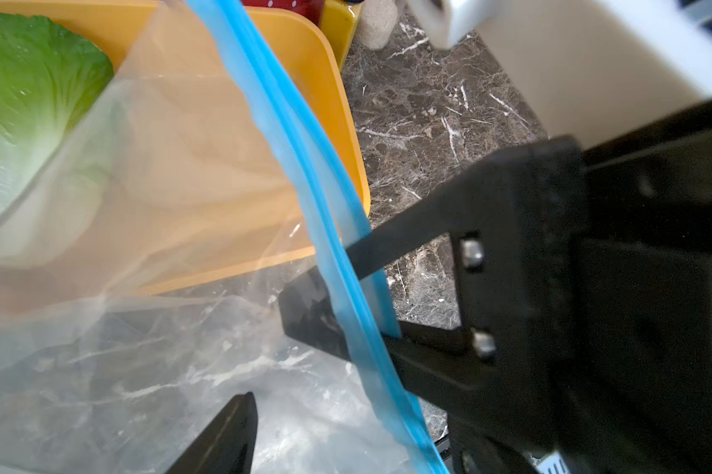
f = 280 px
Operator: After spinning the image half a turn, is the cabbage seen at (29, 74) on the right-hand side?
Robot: yes
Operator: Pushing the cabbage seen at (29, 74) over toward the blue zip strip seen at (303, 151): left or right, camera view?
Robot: right
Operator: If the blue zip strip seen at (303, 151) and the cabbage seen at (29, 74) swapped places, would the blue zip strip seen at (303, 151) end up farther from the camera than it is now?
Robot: yes
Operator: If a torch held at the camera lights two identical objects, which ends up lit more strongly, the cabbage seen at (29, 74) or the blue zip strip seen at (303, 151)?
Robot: the blue zip strip
